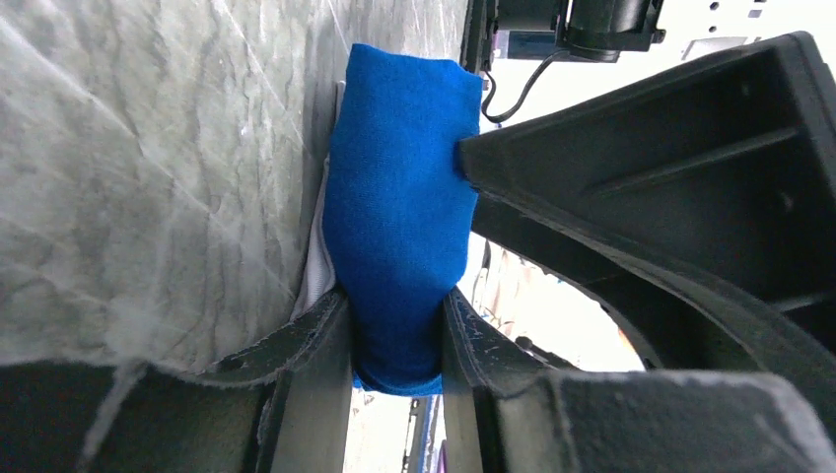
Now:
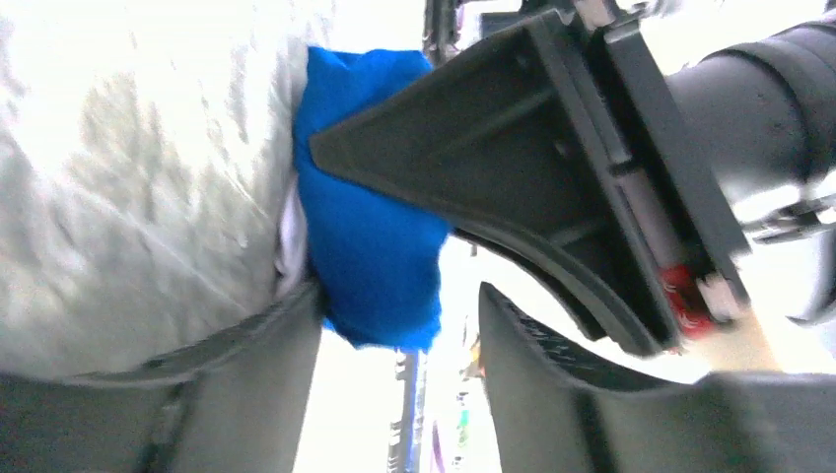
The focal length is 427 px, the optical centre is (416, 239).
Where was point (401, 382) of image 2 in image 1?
[414, 417]
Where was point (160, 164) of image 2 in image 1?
[224, 305]
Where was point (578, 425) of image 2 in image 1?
on the gripper
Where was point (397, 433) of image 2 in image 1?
[408, 465]
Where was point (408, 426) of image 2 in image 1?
[418, 455]
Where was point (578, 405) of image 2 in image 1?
on the gripper
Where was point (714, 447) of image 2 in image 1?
on the gripper
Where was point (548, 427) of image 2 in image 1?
on the gripper
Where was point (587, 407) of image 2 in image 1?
on the gripper
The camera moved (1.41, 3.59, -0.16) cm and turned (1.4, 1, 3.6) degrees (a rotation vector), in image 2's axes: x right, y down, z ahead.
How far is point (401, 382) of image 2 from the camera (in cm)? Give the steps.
Same point in image 1: (414, 417)
Lens distortion: small
With the camera's turn undone = (414, 417) rotated by (-1.4, -1, -3.6) degrees = (418, 429)
Disparity in y = 429 - 382 = 47 px
Pixels from centre = 429 - 239 = 190 px
Depth = (focal length × move down - pixels from centre × move ahead) / disparity = (427 × 3.59 - 190 × (-0.16)) / 47 = (1532.93 - (-30.4)) / 47 = 1563.33 / 47 = 33.3 cm
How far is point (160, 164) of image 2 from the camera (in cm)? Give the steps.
Same point in image 1: (224, 305)
Lens distortion: small
With the camera's turn undone = (224, 305) rotated by (-1.4, -1, -3.6) degrees = (219, 329)
Disparity in y = 329 - 164 = 165 px
Pixels from centre = 329 - 239 = 90 px
Depth = (focal length × move down - pixels from centre × move ahead) / disparity = (427 × 3.59 - 90 × (-0.16)) / 165 = (1532.93 - (-14.4)) / 165 = 1547.33 / 165 = 9.4 cm
